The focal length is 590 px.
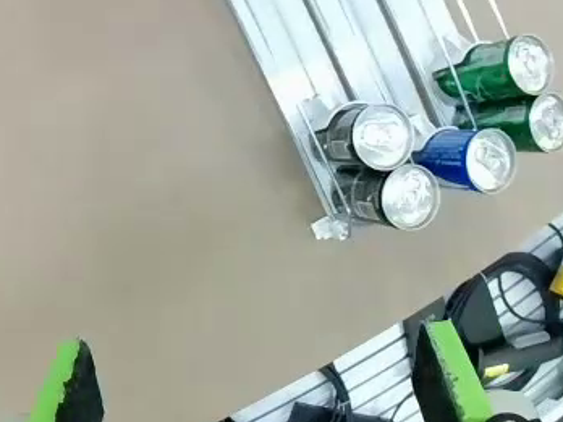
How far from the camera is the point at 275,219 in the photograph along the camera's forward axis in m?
0.557

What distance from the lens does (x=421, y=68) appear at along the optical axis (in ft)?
1.888

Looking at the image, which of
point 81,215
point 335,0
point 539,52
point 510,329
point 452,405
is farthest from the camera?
point 510,329

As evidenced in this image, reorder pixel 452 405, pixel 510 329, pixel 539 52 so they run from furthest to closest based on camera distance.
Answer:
pixel 510 329, pixel 539 52, pixel 452 405

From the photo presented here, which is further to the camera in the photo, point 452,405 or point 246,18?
point 246,18

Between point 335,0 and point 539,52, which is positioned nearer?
point 539,52

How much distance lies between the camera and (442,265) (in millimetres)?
613

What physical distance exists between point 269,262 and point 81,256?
17.7cm

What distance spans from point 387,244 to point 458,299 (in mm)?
247

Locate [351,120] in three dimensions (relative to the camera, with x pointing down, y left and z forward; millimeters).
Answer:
(-69, -55, 445)

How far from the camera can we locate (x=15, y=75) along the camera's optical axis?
1.566ft

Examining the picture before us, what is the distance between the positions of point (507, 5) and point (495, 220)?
0.243 m

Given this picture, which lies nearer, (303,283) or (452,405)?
(452,405)

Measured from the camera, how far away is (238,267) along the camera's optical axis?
552mm

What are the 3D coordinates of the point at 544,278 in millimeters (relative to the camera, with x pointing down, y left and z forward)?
(105, -401, 828)

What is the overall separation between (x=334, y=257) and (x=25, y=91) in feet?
1.095

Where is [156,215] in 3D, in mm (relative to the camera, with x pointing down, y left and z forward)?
(5, 114, 526)

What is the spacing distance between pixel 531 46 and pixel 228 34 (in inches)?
10.79

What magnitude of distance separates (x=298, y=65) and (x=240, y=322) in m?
0.251

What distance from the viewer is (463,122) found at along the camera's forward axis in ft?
1.854

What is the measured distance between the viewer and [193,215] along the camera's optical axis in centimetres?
53.5

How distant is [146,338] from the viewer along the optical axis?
53.4 centimetres

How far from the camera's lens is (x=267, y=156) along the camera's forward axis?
1.801 feet
